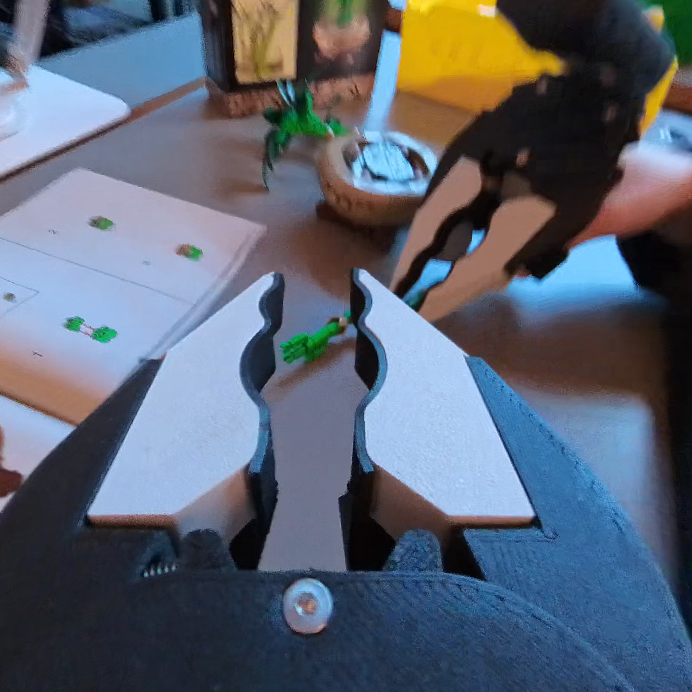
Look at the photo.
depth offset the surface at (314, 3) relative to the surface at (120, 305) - 132 mm
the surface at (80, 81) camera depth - 423 mm
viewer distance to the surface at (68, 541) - 61 mm
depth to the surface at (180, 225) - 311 mm
